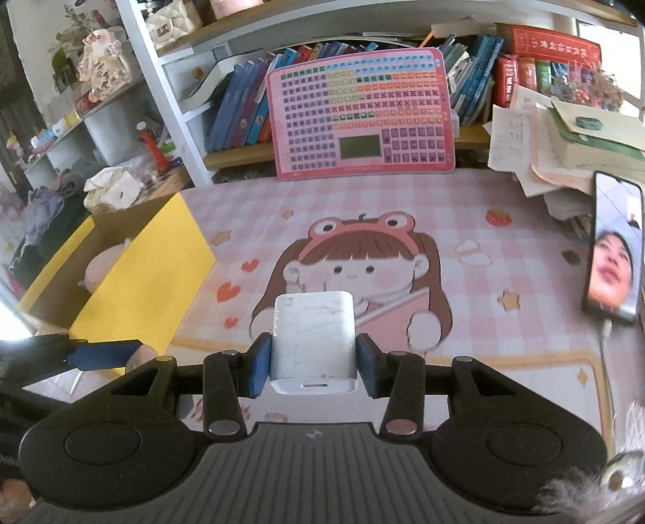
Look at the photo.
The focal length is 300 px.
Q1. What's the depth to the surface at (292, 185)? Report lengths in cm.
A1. ~52.6 cm

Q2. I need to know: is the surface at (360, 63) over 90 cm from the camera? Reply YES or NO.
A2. NO

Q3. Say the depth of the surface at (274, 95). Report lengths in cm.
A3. ~48.4 cm

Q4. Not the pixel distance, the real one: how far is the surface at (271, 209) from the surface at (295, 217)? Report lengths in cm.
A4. ~5.5 cm

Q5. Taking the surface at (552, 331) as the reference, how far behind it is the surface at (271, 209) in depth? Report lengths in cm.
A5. ~26.7 cm

